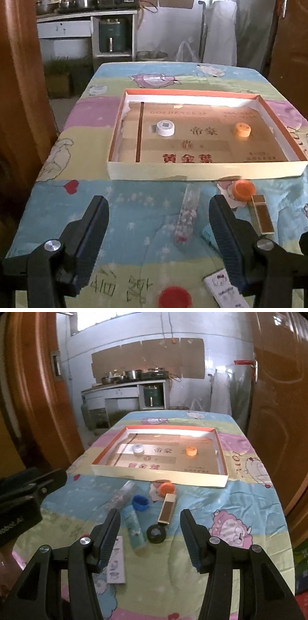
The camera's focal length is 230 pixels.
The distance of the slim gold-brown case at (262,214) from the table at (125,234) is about 0.162 m.
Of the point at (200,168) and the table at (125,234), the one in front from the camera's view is the table at (125,234).
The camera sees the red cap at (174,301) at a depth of 0.181 m.
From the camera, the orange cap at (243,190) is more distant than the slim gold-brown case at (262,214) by 0.039 m.
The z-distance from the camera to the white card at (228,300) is 0.178 m.
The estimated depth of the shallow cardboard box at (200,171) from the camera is 0.301 m.
